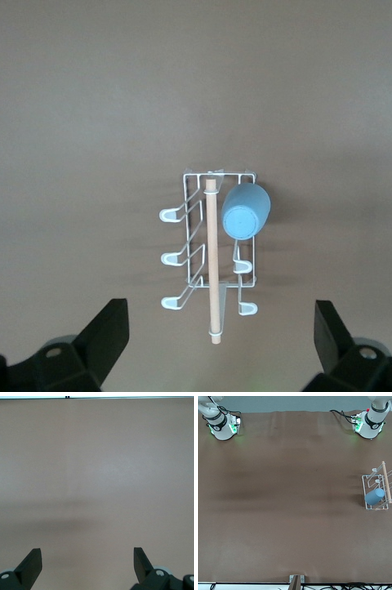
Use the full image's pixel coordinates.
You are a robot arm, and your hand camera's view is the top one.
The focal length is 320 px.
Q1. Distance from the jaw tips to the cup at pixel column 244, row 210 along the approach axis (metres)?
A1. 0.287

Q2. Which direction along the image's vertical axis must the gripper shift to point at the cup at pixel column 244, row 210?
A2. up

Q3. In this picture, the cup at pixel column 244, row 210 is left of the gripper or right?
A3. right

